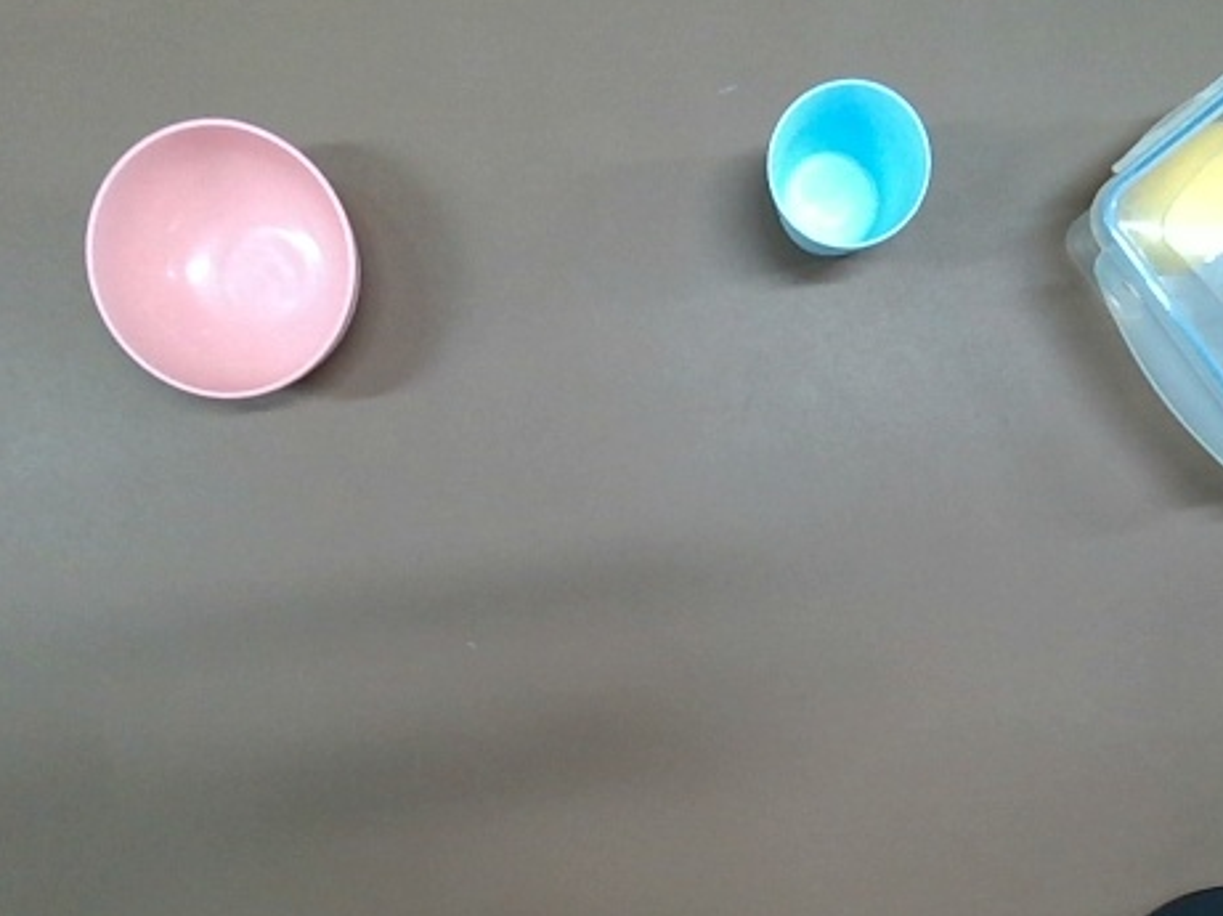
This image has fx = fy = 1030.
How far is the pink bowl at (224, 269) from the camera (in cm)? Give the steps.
Physical span ≈ 13.4 cm
Opposite edges: (129, 352), (315, 166)
Span in pixels = sqrt((315 - 129)^2 + (352 - 166)^2) = 263 px
Depth = focal length * physical span / span in pixels = 1030 * 13.4 / 263 = 52.5 cm
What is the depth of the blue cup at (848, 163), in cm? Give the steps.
Physical span ≈ 9.1 cm
Opposite edges: (848, 80), (848, 250)
Span in pixels = 250 - 80 = 170 px
Depth = focal length * physical span / span in pixels = 1030 * 9.1 / 170 = 55.1 cm
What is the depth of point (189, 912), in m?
0.61
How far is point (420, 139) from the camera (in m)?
0.55
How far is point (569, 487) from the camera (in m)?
0.58
